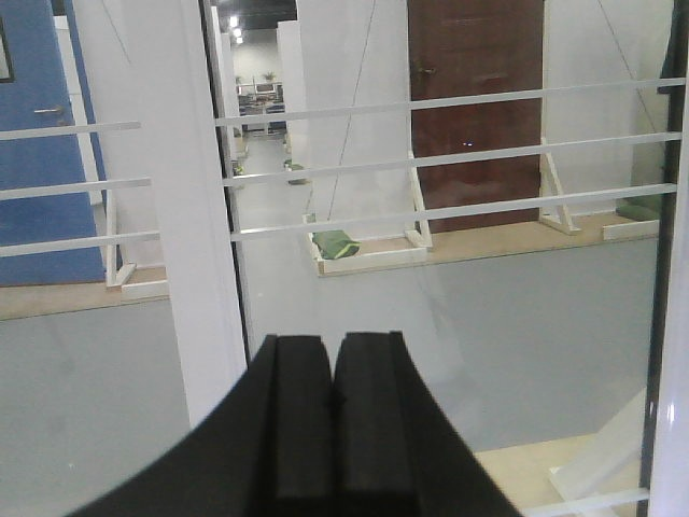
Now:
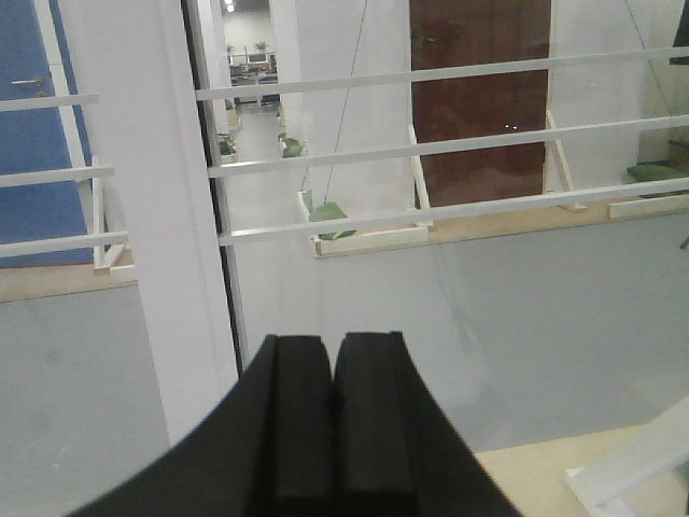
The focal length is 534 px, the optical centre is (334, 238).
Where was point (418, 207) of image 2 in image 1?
[417, 229]
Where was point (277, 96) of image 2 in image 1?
[283, 123]
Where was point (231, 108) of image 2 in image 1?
[239, 135]
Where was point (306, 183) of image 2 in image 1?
[310, 206]
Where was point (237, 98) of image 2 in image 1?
[245, 125]
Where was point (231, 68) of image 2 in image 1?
[240, 97]
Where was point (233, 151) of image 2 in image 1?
[241, 174]
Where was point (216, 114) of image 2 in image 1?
[226, 140]
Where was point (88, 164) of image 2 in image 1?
[106, 186]
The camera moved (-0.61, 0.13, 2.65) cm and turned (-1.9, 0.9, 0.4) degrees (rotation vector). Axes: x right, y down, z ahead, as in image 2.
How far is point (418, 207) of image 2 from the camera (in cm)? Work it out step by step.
Match in image 1: (417, 229)
Lens distortion: small
Corrected for the turn = (417, 229) rotated by (1.9, -0.9, -0.4) degrees = (408, 211)
Disparity in x = 408 - 418 = -10 px
Pixels from centre = 408 - 334 = 74 px
Depth = (focal length * move right - pixels from centre * move ahead) / disparity = (534 * (-0.61) - 74 * 2.65) / (-10) = (-325.74 - 196.1) / (-10) = -521.84 / (-10) = 52.2 cm
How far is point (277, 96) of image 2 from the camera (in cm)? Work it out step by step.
Match in image 1: (283, 123)
Lens distortion: small
Corrected for the turn = (283, 123) rotated by (1.9, -0.9, -0.4) degrees = (273, 105)
Disparity in y = 105 - 96 = 9 px, too small to triangulate
Depth: about 50.4 cm
